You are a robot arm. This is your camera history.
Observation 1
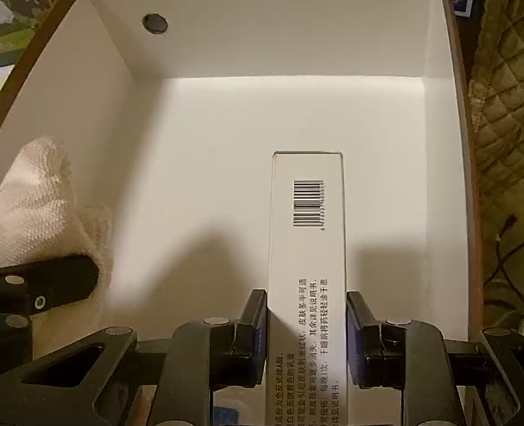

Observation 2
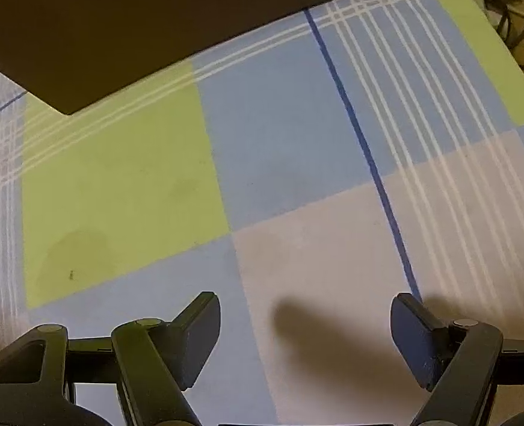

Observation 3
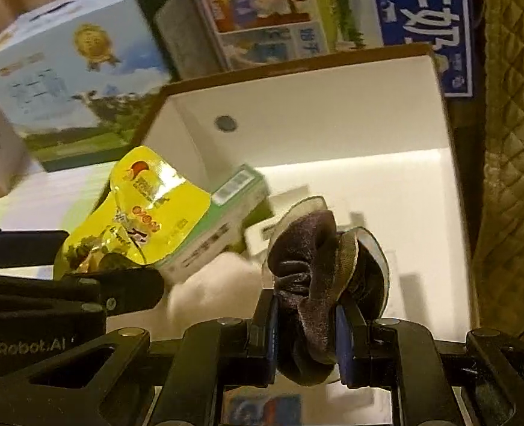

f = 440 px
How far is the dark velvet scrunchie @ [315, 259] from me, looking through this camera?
13.2 cm
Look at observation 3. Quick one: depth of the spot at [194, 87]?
39.7 cm
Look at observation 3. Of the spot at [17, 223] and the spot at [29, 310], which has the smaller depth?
The spot at [29, 310]
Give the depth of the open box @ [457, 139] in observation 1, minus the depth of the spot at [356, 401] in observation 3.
-8.1 cm
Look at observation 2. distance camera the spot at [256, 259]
21.2 cm
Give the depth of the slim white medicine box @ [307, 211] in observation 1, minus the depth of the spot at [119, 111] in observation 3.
-35.9 cm
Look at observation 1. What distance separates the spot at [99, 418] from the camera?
6.0 cm
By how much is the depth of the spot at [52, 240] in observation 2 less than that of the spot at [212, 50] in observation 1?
6.1 cm
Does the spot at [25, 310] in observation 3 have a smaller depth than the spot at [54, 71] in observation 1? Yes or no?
Yes
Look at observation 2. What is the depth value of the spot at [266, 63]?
24.5 cm
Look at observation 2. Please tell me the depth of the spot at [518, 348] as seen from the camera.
8.1 cm
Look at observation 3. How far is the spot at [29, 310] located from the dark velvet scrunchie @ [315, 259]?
9.2 cm
